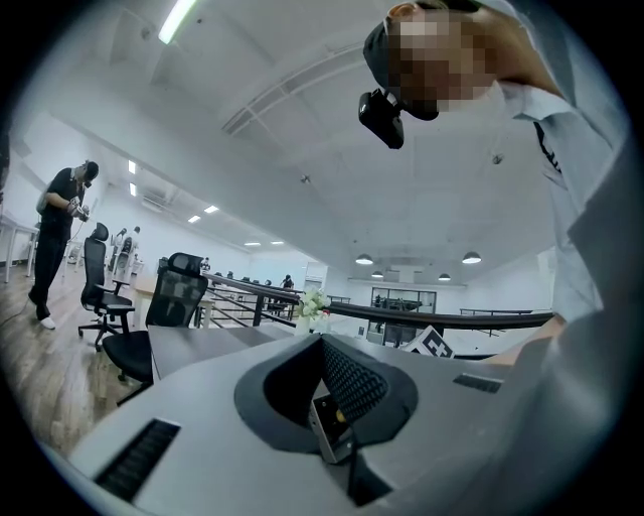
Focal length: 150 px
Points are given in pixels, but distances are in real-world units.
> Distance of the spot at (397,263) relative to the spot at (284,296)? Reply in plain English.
The distance is about 588 cm.
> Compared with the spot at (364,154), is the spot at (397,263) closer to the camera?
no
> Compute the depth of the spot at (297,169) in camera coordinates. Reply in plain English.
The camera is 313 cm from the spot at (297,169).
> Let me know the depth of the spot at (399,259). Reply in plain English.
I'd estimate 597 cm.
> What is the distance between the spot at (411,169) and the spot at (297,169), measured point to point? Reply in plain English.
Roughly 244 cm.
